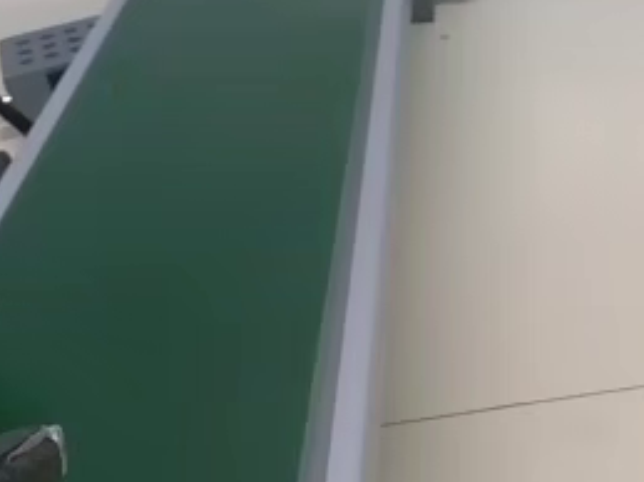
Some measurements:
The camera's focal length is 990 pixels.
<question>Please compute the straight-line distance between the surface at (78, 396) and the surface at (361, 279).</question>
<answer>The straight-line distance between the surface at (78, 396) and the surface at (361, 279) is 6 cm.</answer>
<question>Say whether the surface at (6, 478) sits closer to the lens than the surface at (575, 460) does. True or false?</question>
<answer>True.</answer>
<question>Let me know the depth of the surface at (361, 279).</question>
<answer>The surface at (361, 279) lies at roughly 20 cm from the camera.</answer>
<question>what's the real distance the surface at (575, 460) to the surface at (518, 329)</question>
<answer>The surface at (575, 460) and the surface at (518, 329) are 5 cm apart.</answer>
<question>From the camera, how far is the surface at (18, 463)?</question>
<answer>Looking through the camera, the surface at (18, 463) is about 9 cm away.</answer>
<question>Quick check: how far is the surface at (493, 393) from the surface at (6, 478)?</question>
<answer>The distance of the surface at (493, 393) from the surface at (6, 478) is about 20 cm.</answer>
<question>For this image, determine the depth of the surface at (518, 329).</question>
<answer>The distance from the camera to the surface at (518, 329) is 29 cm.</answer>
